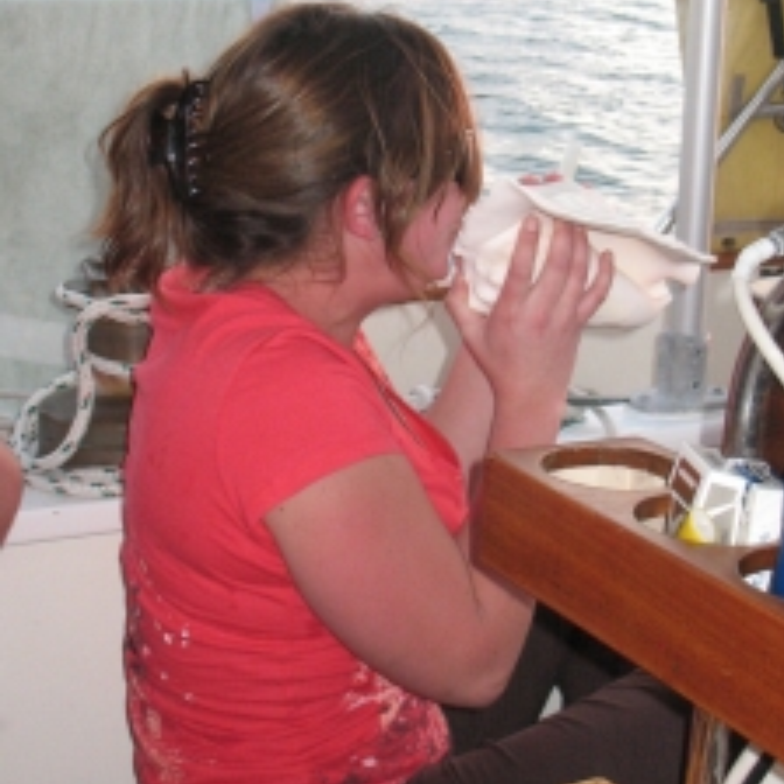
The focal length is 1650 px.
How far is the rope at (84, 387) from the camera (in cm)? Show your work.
Endpoints: (95, 296), (62, 496)
True size ≈ 23.2 cm
Size in the image = sqrt((95 - 62)^2 + (496 - 296)^2) = 203 px
Depth = focal length * true size / size in the image = 1650 * 23.2 / 203 = 188.6 cm
